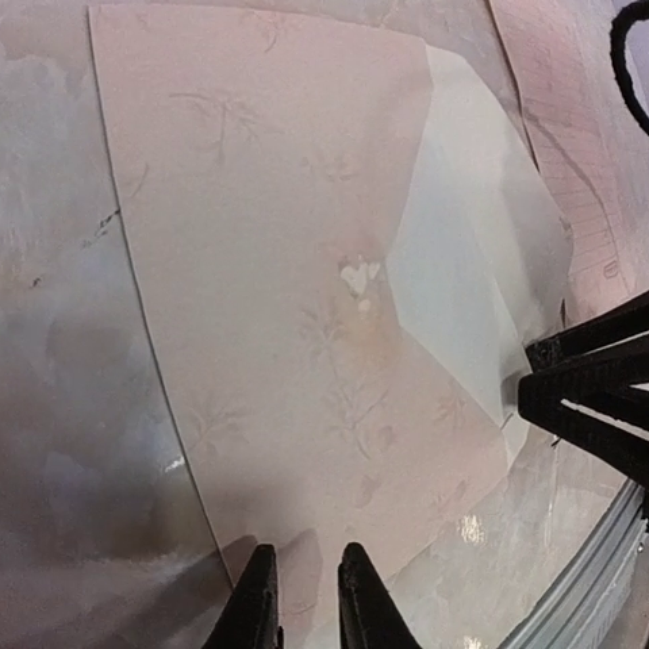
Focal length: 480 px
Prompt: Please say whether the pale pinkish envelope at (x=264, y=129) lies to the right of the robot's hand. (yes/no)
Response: no

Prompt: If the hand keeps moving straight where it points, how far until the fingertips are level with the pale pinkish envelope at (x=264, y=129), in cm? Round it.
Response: 6 cm

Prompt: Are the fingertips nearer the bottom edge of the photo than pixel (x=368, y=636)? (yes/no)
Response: no

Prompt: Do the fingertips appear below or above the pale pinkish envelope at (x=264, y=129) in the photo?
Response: below

